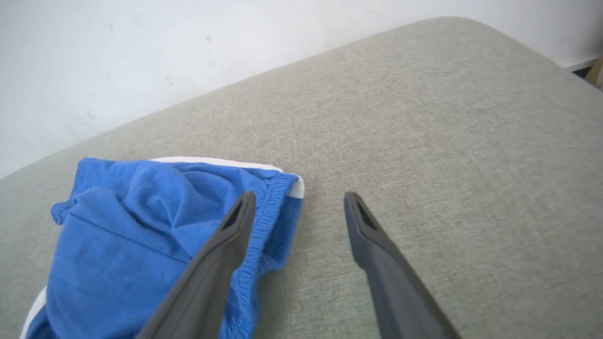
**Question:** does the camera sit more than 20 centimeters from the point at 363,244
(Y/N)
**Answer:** N

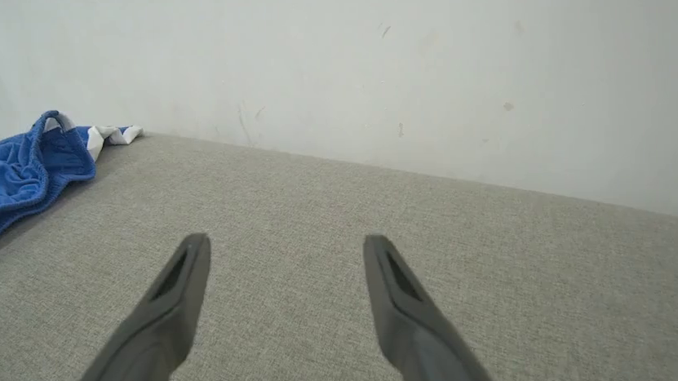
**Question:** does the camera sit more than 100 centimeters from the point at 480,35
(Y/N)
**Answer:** N

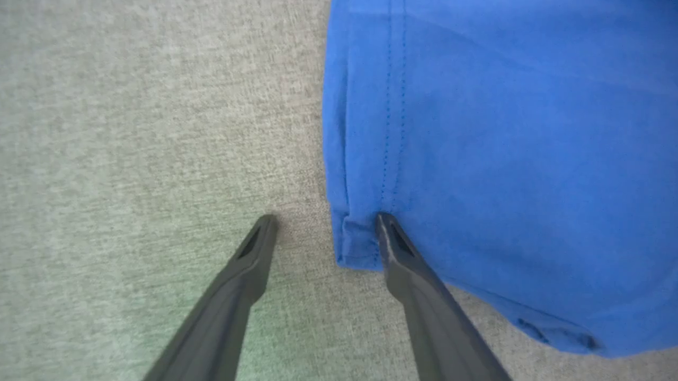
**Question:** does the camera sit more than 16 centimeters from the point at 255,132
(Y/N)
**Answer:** N

